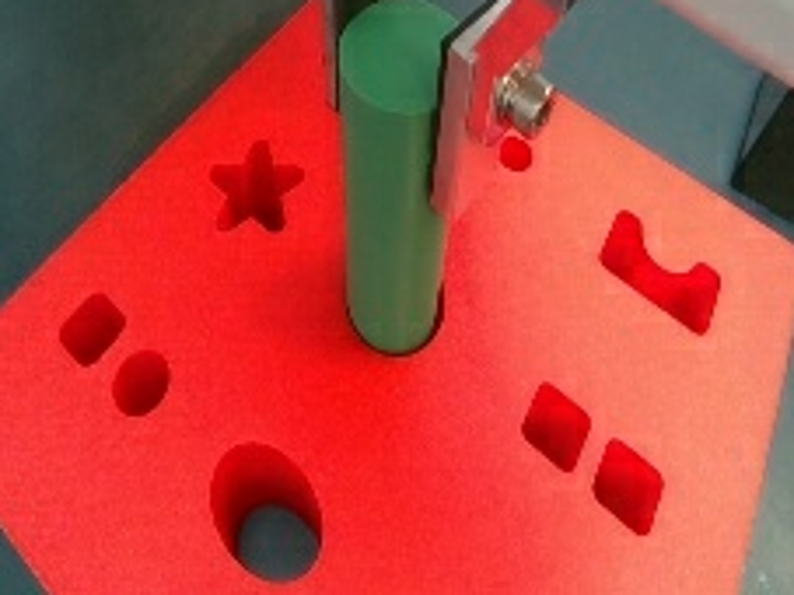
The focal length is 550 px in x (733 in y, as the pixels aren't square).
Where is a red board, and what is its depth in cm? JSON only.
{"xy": [736, 491], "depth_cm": 17.0}
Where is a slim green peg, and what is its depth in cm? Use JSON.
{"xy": [400, 197], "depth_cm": 13.9}
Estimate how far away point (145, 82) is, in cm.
24.6
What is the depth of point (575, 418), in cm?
18.4
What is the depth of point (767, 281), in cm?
20.7
